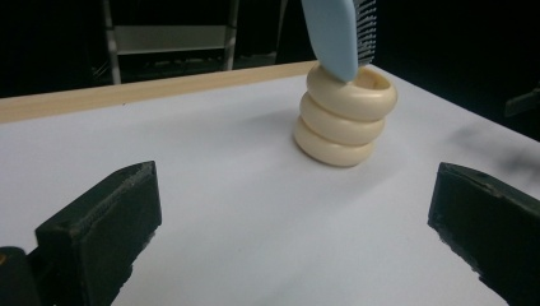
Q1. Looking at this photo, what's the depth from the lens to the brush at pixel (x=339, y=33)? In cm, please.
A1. 23.2 centimetres.

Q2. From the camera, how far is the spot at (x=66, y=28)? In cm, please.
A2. 112.3 centimetres.

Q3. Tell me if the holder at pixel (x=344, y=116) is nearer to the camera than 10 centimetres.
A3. Nope.

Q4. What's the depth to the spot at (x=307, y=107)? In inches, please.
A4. 12.4 inches.

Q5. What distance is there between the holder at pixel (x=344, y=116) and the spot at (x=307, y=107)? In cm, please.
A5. 4.5 centimetres.

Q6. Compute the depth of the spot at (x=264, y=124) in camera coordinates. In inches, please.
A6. 14.9 inches.

